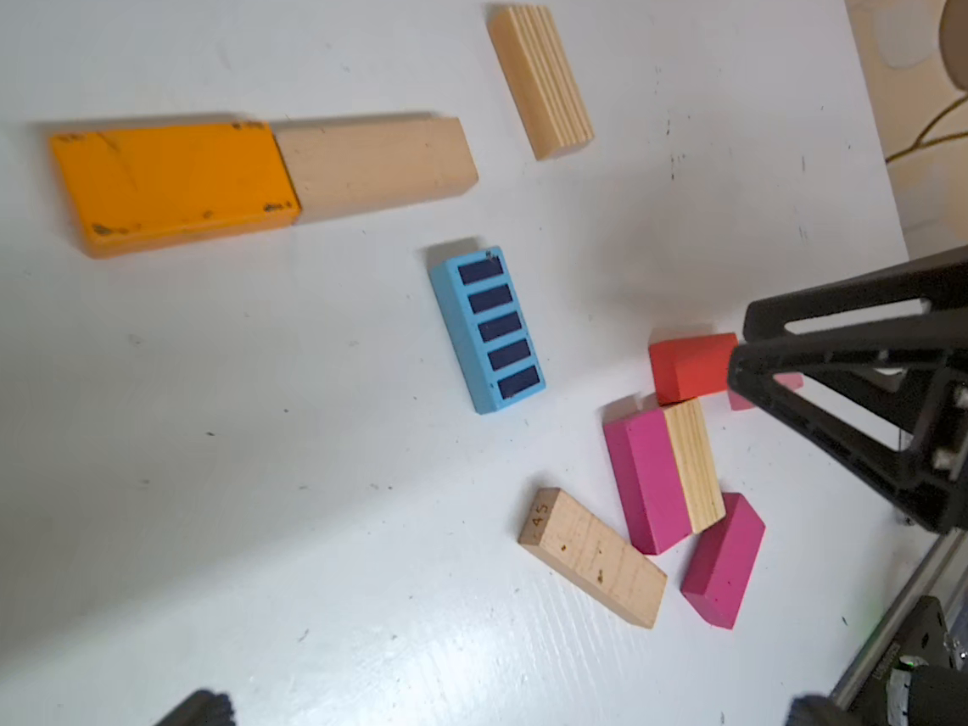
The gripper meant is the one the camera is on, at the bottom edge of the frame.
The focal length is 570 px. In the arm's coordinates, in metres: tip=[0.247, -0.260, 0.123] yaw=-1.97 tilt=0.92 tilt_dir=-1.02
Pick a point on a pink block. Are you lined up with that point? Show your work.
Pink block: at (727, 548)
Where the gripper would land if lowered vertically: (307, 641)
Error right in the picture ≈ 0.201 m
Error up in the picture ≈ 0.025 m
Picture right, in the arm's axes = (cos(yaw), sin(yaw)) = (cos(-1.97), sin(-1.97)) = (-0.389, -0.921)
Picture up, in the arm's axes = (-sin(yaw), cos(yaw)) = (0.921, -0.389)
Move = error right × picture right + error up × picture up = 0.201 × (-0.389, -0.921) + 0.025 × (0.921, -0.389) = (-0.055, -0.195) m
New position = tip + move = (0.247, -0.260) + (-0.055, -0.195) = (0.192, -0.455) m
Distance to move = √((-0.055)² + (-0.195)²) = 0.203 m
Lined up (within 0.02 m)? 0.203 ≥ 0.02, so no
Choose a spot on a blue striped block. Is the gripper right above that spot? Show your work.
Blue striped block: at (472, 287)
Where the gripper would land if lowered vertically: (307, 641)
Error right in the picture ≈ 0.047 m
Error up in the picture ≈ 0.117 m
Picture right, in the arm's axes = (cos(yaw), sin(yaw)) = (cos(-1.97), sin(-1.97)) = (-0.389, -0.921)
Picture up, in the arm's axes = (-sin(yaw), cos(yaw)) = (0.921, -0.389)
Move = error right × picture right + error up × picture up = 0.047 × (-0.389, -0.921) + 0.117 × (0.921, -0.389) = (0.089, -0.089) m
New position = tip + move = (0.247, -0.260) + (0.089, -0.089) = (0.336, -0.349) m
Distance to move = √(0.089² + (-0.089)²) = 0.126 m
Lined up (within 0.02 m)? 0.126 ≥ 0.02, so no
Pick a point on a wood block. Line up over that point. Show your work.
Wood block: at (568, 538)
Where the gripper would land if lowered vertically: (307, 641)
Error right in the picture ≈ 0.096 m
Error up in the picture ≈ 0.030 m
Picture right, in the arm's axes = (cos(yaw), sin(yaw)) = (cos(-1.97), sin(-1.97)) = (-0.389, -0.921)
Picture up, in the arm's axes = (-sin(yaw), cos(yaw)) = (0.921, -0.389)
Move = error right × picture right + error up × picture up = 0.096 × (-0.389, -0.921) + 0.030 × (0.921, -0.389) = (-0.010, -0.100) m
New position = tip + move = (0.247, -0.260) + (-0.010, -0.100) = (0.237, -0.360) m
Distance to move = √((-0.010)² + (-0.100)²) = 0.100 m
Lined up to begin with (within 0.02 m)? 0.100 ≥ 0.02, so no
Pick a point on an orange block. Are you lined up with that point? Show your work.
Orange block: at (161, 184)
Where the gripper would land if lowered vertically: (307, 641)
Error right in the picture ≈ -0.056 m
Error up in the picture ≈ 0.119 m
Picture right, in the arm's axes = (cos(yaw), sin(yaw)) = (cos(-1.97), sin(-1.97)) = (-0.389, -0.921)
Picture up, in the arm's axes = (-sin(yaw), cos(yaw)) = (0.921, -0.389)
Move = error right × picture right + error up × picture up = -0.056 × (-0.389, -0.921) + 0.119 × (0.921, -0.389) = (0.131, 0.005) m
New position = tip + move = (0.247, -0.260) + (0.131, 0.005) = (0.378, -0.255) m
Distance to move = √(0.131² + 0.005²) = 0.131 m
Lined up (within 0.02 m)? 0.131 ≥ 0.02, so no
